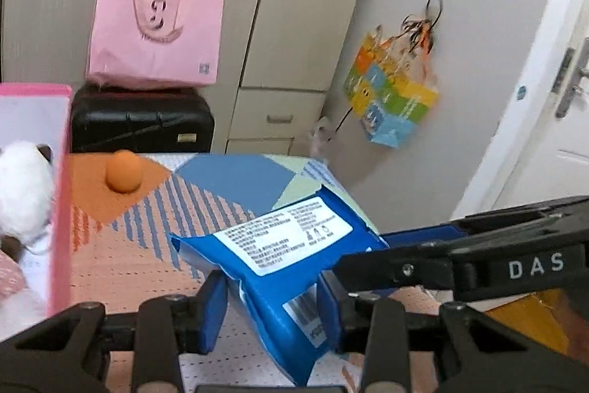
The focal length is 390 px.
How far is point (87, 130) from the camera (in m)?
0.822
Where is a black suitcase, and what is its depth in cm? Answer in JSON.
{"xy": [141, 124], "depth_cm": 86.9}
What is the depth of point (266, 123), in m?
1.334
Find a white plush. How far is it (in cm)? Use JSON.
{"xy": [17, 192], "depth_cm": 26.5}
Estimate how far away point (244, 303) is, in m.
0.145
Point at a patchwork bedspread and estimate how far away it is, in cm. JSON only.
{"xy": [159, 226], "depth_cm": 36.7}
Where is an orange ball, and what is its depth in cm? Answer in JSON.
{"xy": [123, 172], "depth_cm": 38.1}
